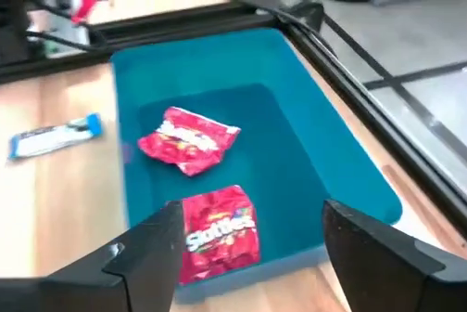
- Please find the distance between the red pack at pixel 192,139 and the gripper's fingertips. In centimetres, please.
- The red pack at pixel 192,139 is 20.3 centimetres away.
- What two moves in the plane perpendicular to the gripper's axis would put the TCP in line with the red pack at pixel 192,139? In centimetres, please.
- Move the gripper 5.2 centimetres left and 2.7 centimetres down.
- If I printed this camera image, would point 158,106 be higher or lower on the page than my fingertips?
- Point 158,106 is higher in the camera image.
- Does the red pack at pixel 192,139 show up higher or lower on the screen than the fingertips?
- The red pack at pixel 192,139 is higher in the camera image.
